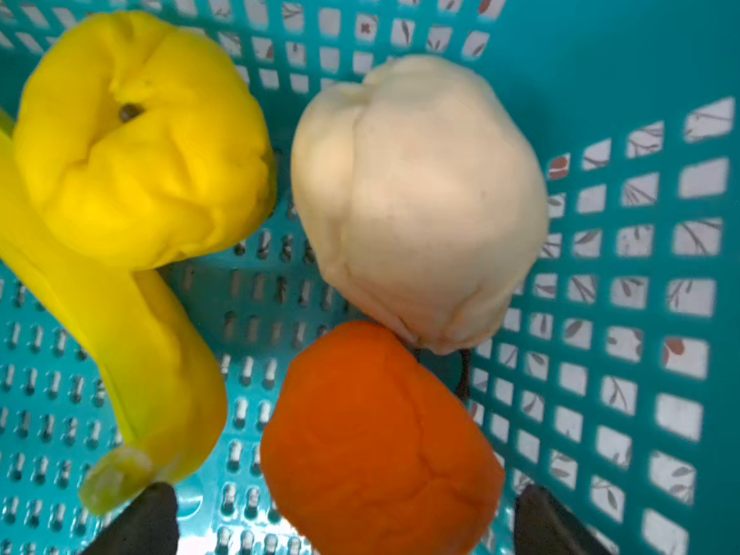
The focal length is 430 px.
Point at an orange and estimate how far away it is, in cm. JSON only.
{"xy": [383, 473], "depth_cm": 9.7}
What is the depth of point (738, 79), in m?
0.078
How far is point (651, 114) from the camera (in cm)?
9.5
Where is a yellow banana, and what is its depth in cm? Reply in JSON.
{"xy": [120, 312], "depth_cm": 13.1}
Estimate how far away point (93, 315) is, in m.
0.130
